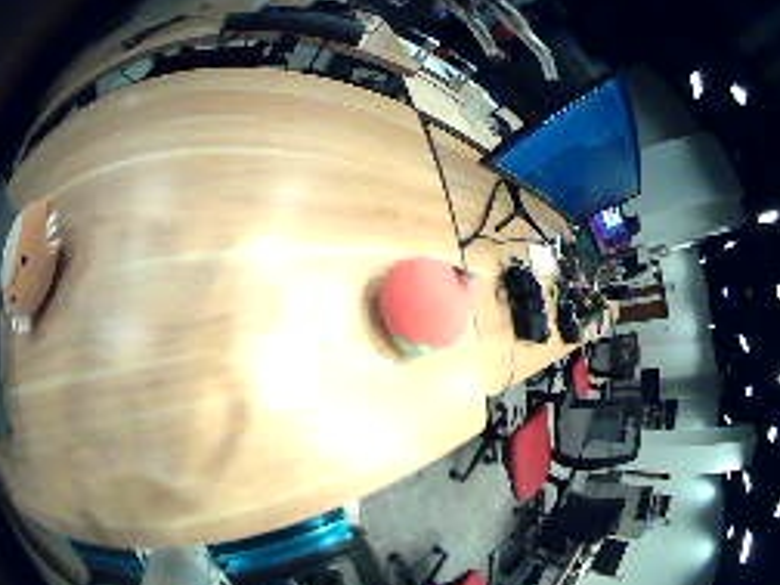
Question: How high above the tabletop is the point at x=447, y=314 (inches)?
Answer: roughly 3.5 inches

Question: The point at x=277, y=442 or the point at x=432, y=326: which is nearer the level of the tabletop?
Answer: the point at x=277, y=442

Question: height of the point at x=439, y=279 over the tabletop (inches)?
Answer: roughly 3.6 inches

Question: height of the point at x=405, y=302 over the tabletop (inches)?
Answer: roughly 2.6 inches

